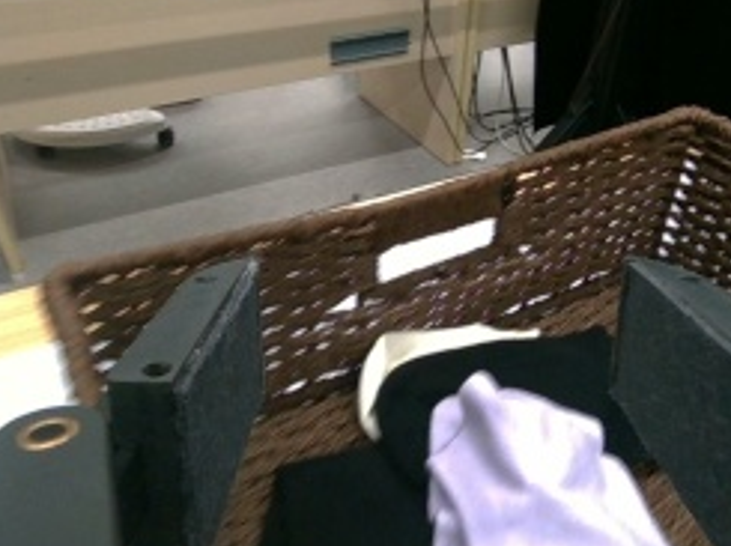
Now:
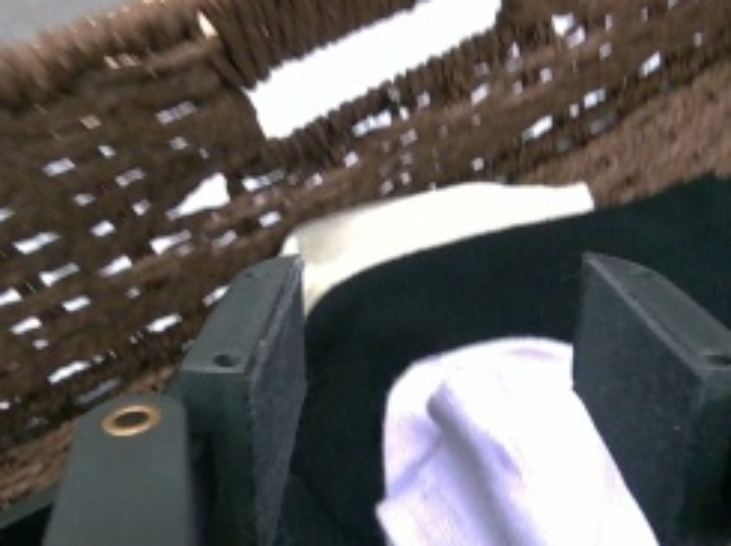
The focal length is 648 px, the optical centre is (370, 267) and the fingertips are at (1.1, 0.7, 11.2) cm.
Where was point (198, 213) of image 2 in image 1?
[341, 312]
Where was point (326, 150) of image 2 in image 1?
[405, 293]
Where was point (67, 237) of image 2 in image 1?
[282, 311]
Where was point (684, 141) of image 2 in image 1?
[595, 321]
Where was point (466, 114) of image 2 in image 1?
[473, 287]
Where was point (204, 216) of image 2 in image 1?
[343, 314]
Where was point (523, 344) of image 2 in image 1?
[504, 391]
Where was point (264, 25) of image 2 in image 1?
[393, 225]
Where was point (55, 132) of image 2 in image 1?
[300, 256]
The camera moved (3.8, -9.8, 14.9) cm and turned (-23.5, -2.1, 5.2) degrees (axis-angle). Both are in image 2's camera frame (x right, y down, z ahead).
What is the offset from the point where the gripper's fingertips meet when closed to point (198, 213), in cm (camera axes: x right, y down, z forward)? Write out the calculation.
Same point in image 1: (341, 312)
Lens distortion: small
Without the rotation = (341, 312) rotated by (23.5, 2.1, -5.2) degrees = (356, 39)
Parallax in y = 39 − 213 = -174 px
Pixels from centre = 39 − 267 = -228 px
Depth = (focal length × move down − pixels from centre × move ahead) ÷ parallax = (648 × (-9.8) − (-228) × 14.9) ÷ (-174) = (-6350.4 − (-3397.2)) ÷ (-174) = -2953.2 ÷ (-174) = 17.0 cm
Right of the camera = (x − centre x) × depth ÷ focal length = (198 − 370) × 17.0 ÷ 648 = -4.5 cm
Down from the camera = (y − centre y) × depth ÷ focal length = (213 − 267) × 17.0 ÷ 648 = -1.4 cm
Offset = (right, down, depth) − fingertips = (-4.5, -1.4, 17.0) − (1.1, 0.7, 11.2) = (-5.6, -2.1, 5.8) cm
Between the fingers? no
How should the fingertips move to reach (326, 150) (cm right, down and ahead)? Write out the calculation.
Same point in image 1: (405, 293)
Lens distortion: small
Without the rotation = (405, 293) rotated by (23.5, 2.1, -5.2) degrees = (422, 11)
Parallax in y = 11 − 150 = -139 px
Pixels from centre = 11 − 267 = -256 px
Depth = (focal length × move down − pixels from centre × move ahead) ÷ parallax = (648 × (-9.8) − (-256) × 14.9) ÷ (-139) = (-6350.4 − (-3814.4)) ÷ (-139) = -2536 ÷ (-139) = 18.2 cm
Right of the camera = (x − centre x) × depth ÷ focal length = (326 − 370) × 18.2 ÷ 648 = -1.2 cm
Down from the camera = (y − centre y) × depth ÷ focal length = (150 − 267) × 18.2 ÷ 648 = -3.3 cm
Offset = (right, down, depth) − fingertips = (-1.2, -3.3, 18.2) − (1.1, 0.7, 11.2) = (-2.3, -4.0, 7.0) cm
Between the fingers? no
